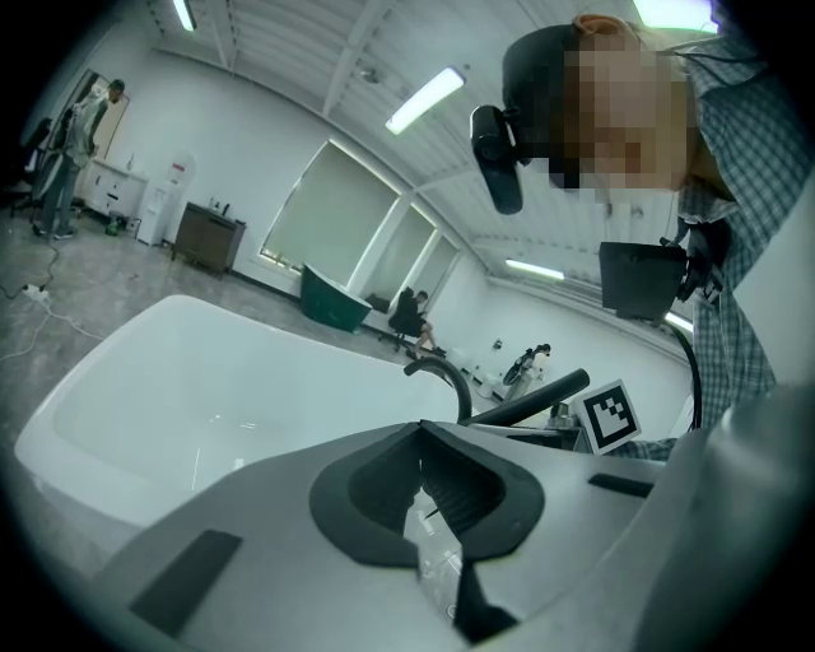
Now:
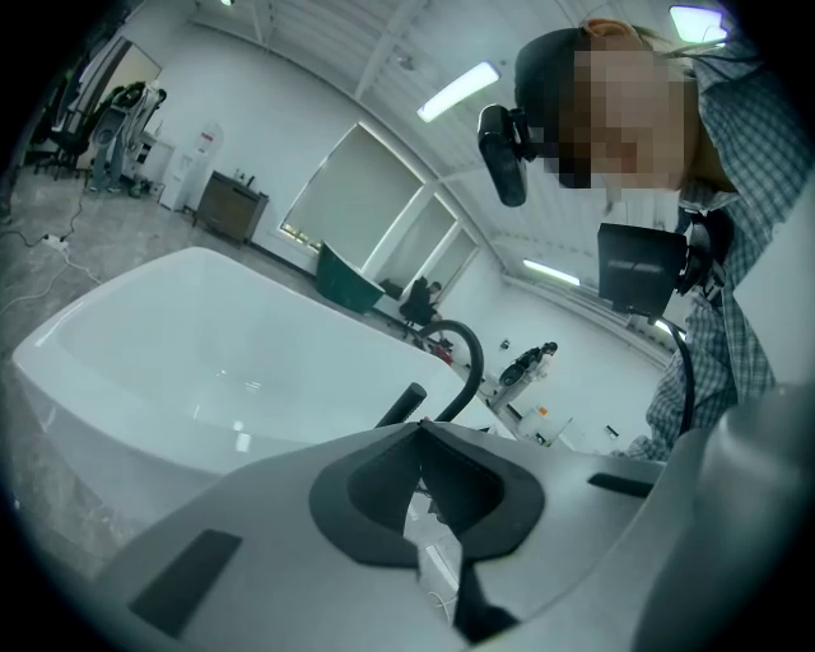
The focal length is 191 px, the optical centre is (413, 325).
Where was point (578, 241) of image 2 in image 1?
[558, 236]
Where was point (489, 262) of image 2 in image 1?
[472, 266]
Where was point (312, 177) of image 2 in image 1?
[287, 199]
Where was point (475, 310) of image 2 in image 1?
[464, 313]
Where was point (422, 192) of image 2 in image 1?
[398, 204]
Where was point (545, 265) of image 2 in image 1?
[528, 262]
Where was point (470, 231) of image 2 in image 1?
[450, 237]
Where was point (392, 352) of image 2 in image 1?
[383, 375]
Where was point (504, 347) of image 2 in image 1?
[497, 347]
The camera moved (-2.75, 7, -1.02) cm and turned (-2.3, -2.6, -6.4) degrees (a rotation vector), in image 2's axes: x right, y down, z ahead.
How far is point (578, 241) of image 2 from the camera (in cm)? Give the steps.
Same point in image 1: (558, 236)
Lens distortion: too large to triangulate
Depth by eye ≈ 231.3 cm
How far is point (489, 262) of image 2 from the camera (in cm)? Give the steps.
Same point in image 1: (472, 266)
Lens distortion: small
With the camera's turn undone = (472, 266) rotated by (2.3, 2.6, 6.4) degrees = (489, 264)
Parallax in y = 264 - 262 = 2 px, too small to triangulate
Depth by eye ≈ 447.6 cm
